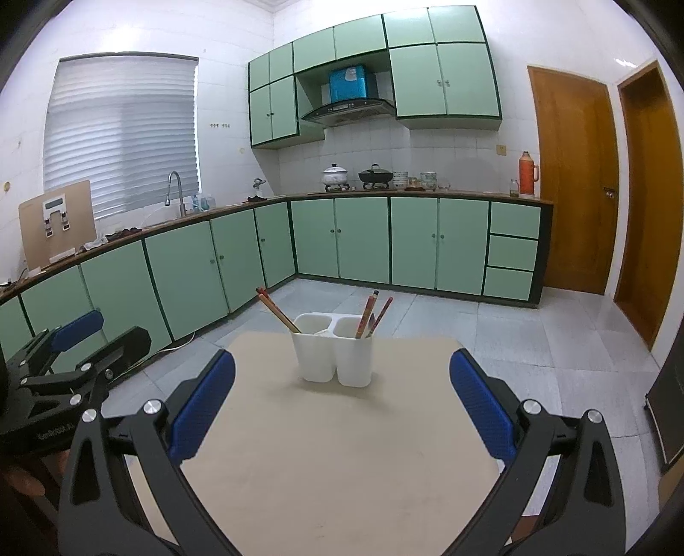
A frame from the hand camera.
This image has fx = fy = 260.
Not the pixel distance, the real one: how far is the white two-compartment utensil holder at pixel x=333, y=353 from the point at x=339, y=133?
2.44 meters
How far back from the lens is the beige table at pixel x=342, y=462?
0.32 meters
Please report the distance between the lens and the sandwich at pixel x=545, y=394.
Sandwich not visible
